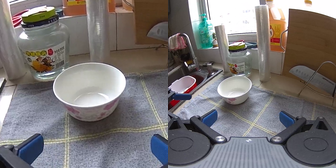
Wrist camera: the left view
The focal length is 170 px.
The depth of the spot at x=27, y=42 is 31.3cm.
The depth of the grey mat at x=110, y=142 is 21.9cm.
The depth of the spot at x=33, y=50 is 31.4cm.
